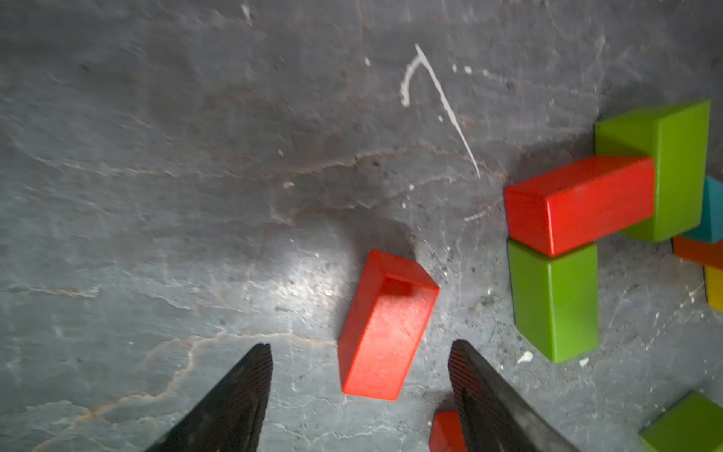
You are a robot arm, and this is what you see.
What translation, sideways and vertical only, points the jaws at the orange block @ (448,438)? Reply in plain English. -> The gripper is lined up with the orange block @ (448,438) once it moves 5.4cm to the right and 9.6cm down.
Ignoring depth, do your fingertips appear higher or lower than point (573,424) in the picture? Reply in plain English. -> The fingertips are higher in the picture.
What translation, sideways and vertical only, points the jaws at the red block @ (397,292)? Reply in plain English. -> The gripper is lined up with the red block @ (397,292) once it moves 1.6cm to the right and 1.0cm up.
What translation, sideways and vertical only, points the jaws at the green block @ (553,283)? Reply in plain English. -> The gripper is lined up with the green block @ (553,283) once it moves 9.6cm to the right and 0.4cm up.
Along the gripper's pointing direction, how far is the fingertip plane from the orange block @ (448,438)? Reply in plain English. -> The forward offset of the orange block @ (448,438) from the gripper's fingertips along the approach axis is 1.9cm.
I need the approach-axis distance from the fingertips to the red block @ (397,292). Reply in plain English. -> The red block @ (397,292) lies ahead of the gripper tips, along the gripper axis, by 2.3cm.
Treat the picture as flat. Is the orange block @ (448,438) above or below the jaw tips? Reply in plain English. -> In the picture, the orange block @ (448,438) is below the jaw tips.
